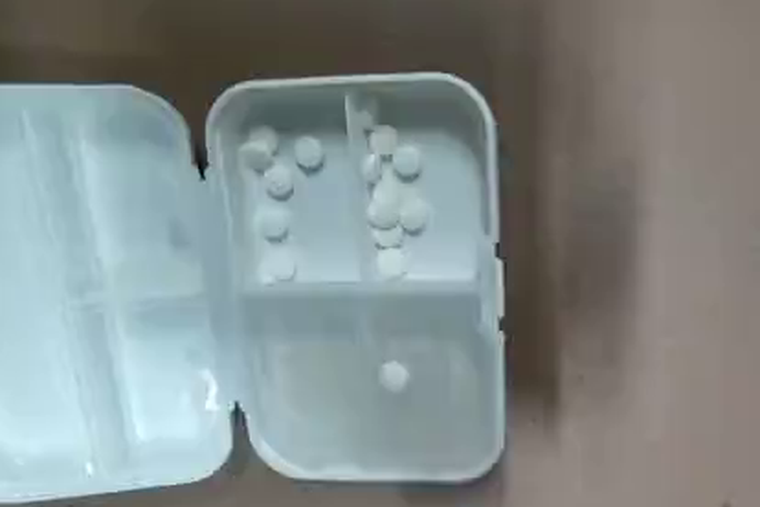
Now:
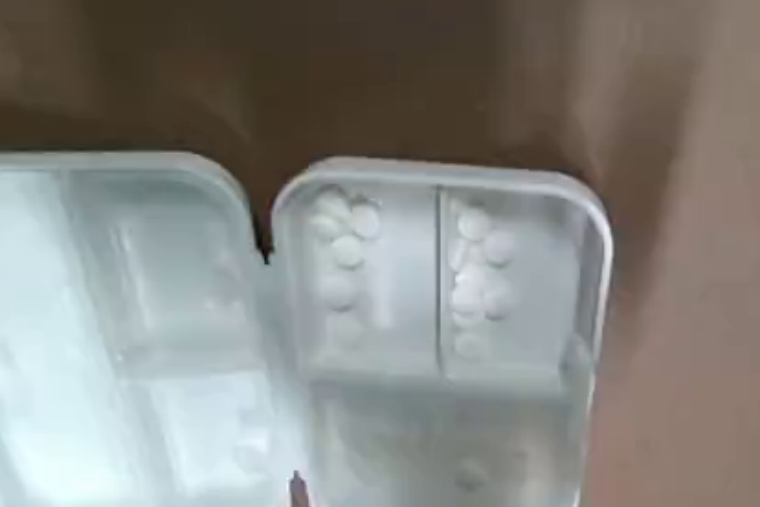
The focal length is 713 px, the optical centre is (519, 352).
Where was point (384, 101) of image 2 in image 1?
[304, 53]
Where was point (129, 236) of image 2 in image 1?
[90, 171]
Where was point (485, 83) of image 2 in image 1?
[387, 30]
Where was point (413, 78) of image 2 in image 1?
[327, 30]
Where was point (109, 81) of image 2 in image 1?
[79, 51]
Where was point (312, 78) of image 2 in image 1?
[244, 36]
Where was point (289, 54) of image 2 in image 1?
[224, 17]
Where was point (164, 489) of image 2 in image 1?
[116, 437]
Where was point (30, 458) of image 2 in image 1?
out of view
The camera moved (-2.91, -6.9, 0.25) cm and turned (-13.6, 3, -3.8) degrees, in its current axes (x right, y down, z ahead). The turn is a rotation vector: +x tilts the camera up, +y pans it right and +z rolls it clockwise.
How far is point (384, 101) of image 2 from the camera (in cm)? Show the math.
In image 1: (304, 53)
Lens distortion: small
With the camera's turn undone = (304, 53) rotated by (13.6, -3, 3.8) degrees = (257, -199)
Shift in y = -199 - 101 = -300 px
Pixels from centre = -199 - 352 = -551 px
Depth = (focal length * move down - pixels from centre * move ahead) / shift = (713 * (-6.9) - (-551) * 0.25) / (-300) = (-4919.7 - (-137.75)) / (-300) = -4781.95 / (-300) = 15.9 cm
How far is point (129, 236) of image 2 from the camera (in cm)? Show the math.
In image 1: (90, 171)
Lens distortion: small
With the camera's turn undone = (90, 171) rotated by (13.6, -3, 3.8) degrees = (10, -70)
Shift in y = -70 - 236 = -306 px
Pixels from centre = -70 - 352 = -422 px
Depth = (focal length * move down - pixels from centre * move ahead) / shift = (713 * (-6.9) - (-422) * 0.25) / (-306) = (-4919.7 - (-105.5)) / (-306) = -4814.2 / (-306) = 15.7 cm
